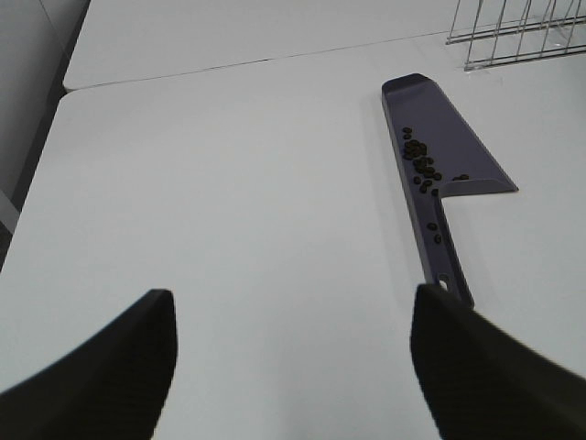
My fingers vs the beans at (420, 160): how far apart, left to right in millimeters?
143 right
How far forward until the jaws are level with the beans at (420, 160) in millimeters?
363
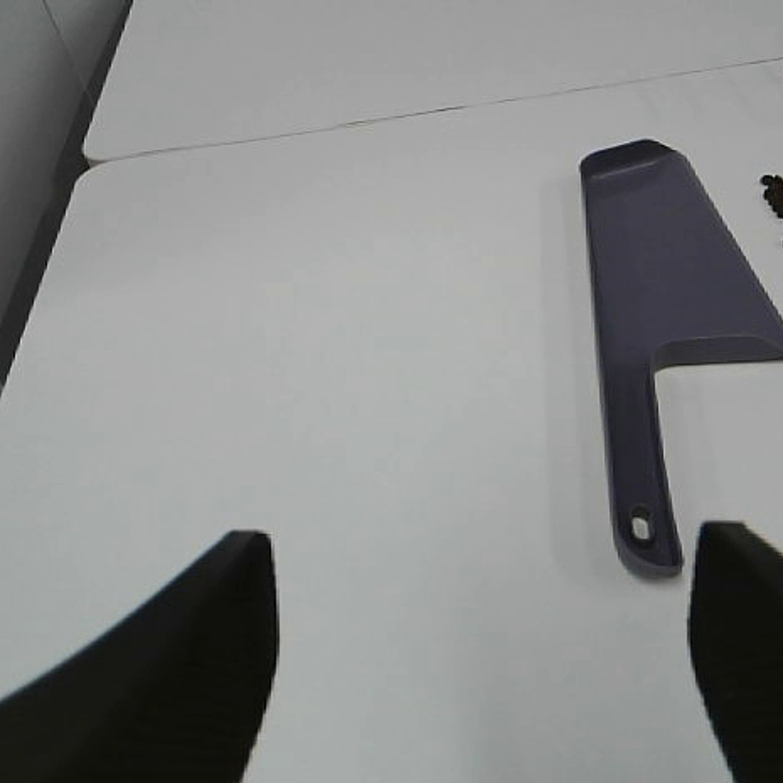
My fingers vs the dustpan at (667, 287): how far apart, left to right in millimeters?
118 right
How far forward until the jaws are level with the dustpan at (667, 287) in millimeters?
377
